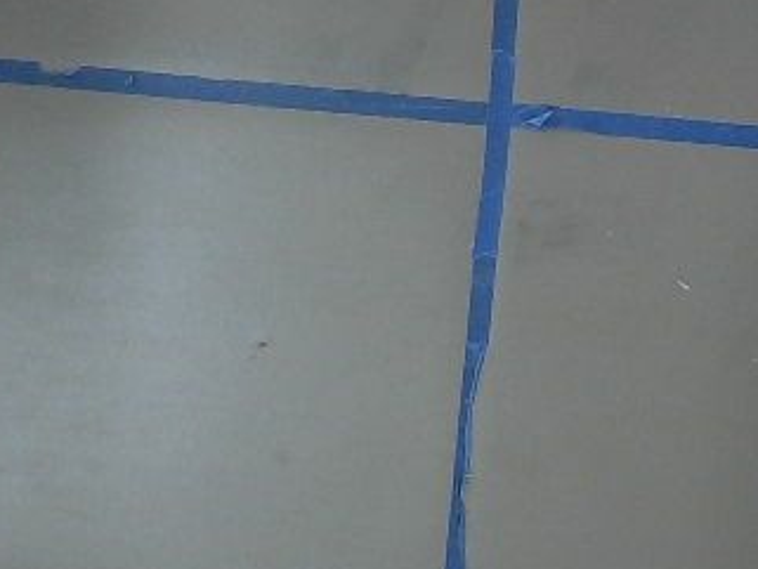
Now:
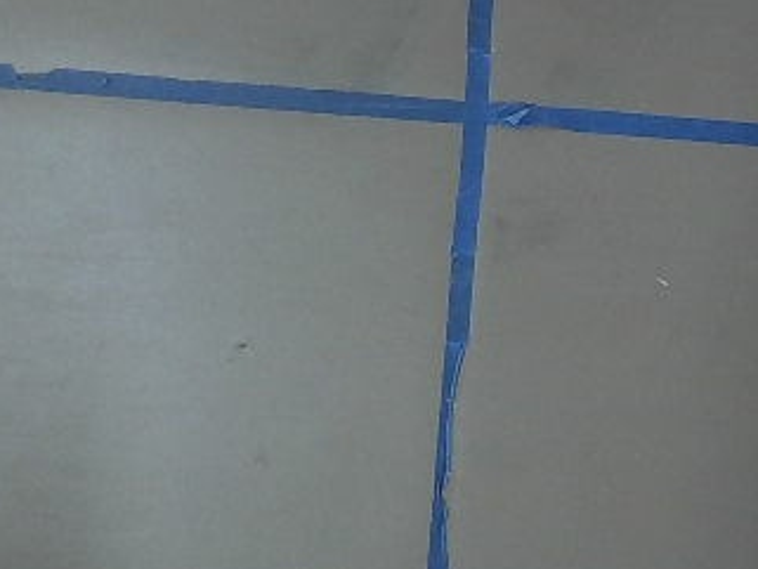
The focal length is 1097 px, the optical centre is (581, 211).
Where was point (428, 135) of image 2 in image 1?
[451, 137]
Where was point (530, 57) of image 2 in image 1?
[554, 60]
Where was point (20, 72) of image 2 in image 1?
[46, 69]
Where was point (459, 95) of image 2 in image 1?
[483, 97]
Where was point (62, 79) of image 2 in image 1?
[88, 76]
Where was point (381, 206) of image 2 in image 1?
[403, 207]
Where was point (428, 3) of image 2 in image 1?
[453, 4]
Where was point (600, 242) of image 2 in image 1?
[623, 245]
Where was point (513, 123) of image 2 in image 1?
[537, 126]
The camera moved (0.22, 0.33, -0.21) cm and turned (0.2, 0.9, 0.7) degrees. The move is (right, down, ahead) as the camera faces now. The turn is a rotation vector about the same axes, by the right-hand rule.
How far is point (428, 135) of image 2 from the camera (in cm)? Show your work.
In image 1: (451, 137)
Lens distortion: small
With the camera's turn undone = (451, 137) rotated by (-0.2, -0.9, -0.7) degrees = (433, 142)
Parallax in y = 142 - 135 = 7 px, too small to triangulate
Depth ≈ 46.4 cm
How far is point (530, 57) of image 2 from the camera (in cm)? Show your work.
In image 1: (554, 60)
Lens distortion: small
With the camera's turn undone = (554, 60) rotated by (-0.2, -0.9, -0.7) degrees = (535, 64)
Parallax in y = 64 - 57 = 7 px, too small to triangulate
Depth ≈ 46.2 cm
